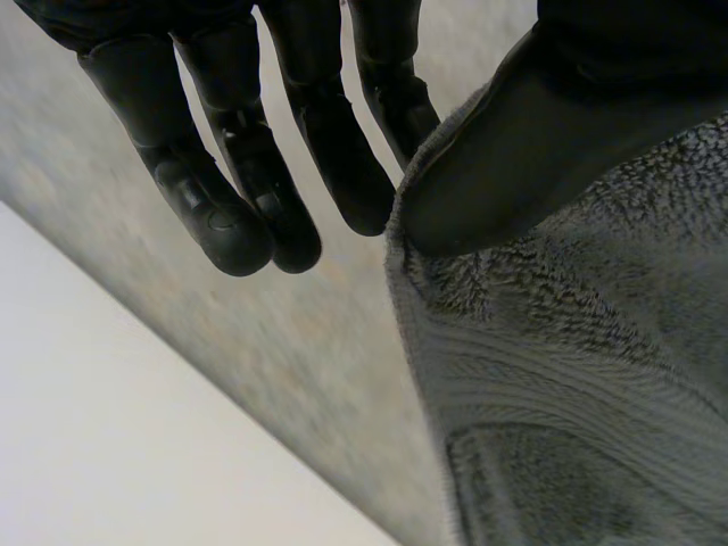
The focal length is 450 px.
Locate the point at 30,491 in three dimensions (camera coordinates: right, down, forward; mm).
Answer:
(-330, 212, 436)

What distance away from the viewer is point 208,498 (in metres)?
0.530

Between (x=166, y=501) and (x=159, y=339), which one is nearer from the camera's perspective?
(x=166, y=501)

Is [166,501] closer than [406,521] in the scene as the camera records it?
Yes

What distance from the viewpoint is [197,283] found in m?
0.712

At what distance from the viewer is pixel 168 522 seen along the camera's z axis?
47.3cm

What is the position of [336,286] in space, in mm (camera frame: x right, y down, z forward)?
(-45, 14, 695)

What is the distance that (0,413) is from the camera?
480 millimetres

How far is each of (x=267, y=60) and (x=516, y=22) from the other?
14.96 inches

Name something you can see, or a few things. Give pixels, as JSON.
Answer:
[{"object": "towel", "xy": [569, 377]}]

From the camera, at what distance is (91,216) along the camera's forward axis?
28.41 inches

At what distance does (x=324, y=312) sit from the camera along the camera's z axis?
698 mm

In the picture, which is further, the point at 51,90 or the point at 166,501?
the point at 51,90

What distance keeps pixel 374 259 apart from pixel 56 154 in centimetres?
54.7

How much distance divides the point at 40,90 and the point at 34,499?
626mm

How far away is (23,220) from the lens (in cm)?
72.5

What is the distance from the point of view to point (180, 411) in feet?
2.034

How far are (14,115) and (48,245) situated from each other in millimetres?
218
